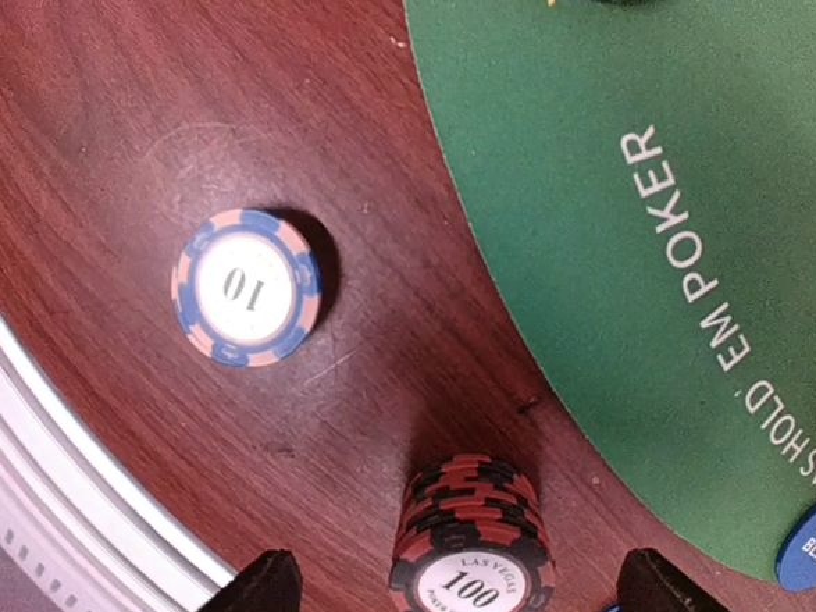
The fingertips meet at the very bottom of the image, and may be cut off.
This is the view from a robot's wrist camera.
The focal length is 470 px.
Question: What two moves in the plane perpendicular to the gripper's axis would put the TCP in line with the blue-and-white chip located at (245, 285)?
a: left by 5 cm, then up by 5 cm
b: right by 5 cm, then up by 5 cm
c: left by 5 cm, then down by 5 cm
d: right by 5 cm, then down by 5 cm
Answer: a

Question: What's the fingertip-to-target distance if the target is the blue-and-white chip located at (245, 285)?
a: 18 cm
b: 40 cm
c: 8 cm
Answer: c

